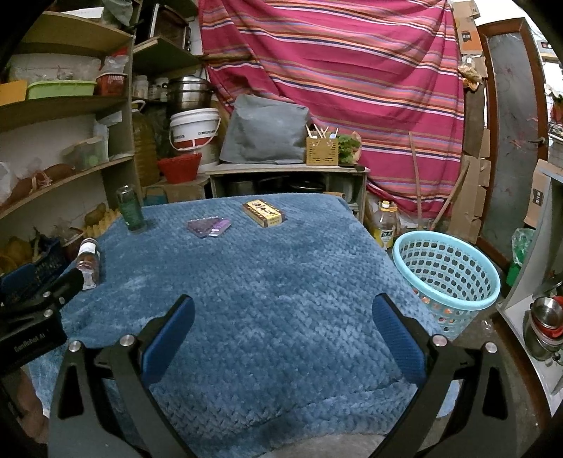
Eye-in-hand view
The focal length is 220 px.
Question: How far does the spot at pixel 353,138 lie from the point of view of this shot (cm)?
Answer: 109.0

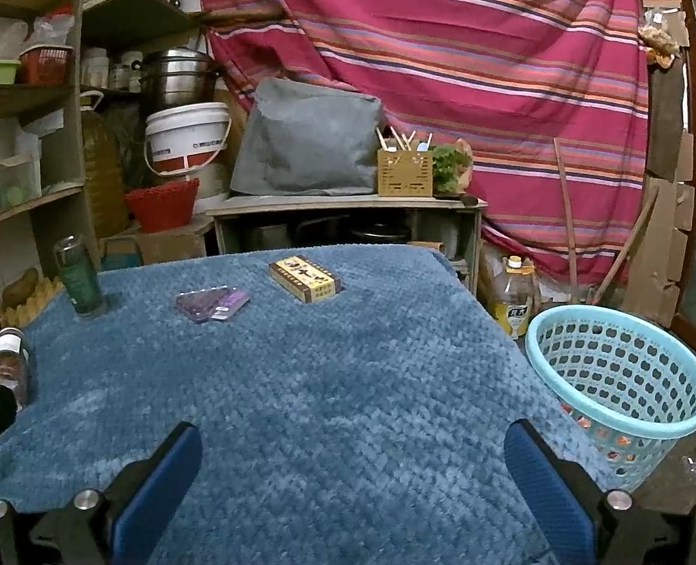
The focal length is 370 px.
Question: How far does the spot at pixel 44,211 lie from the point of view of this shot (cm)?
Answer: 82.9

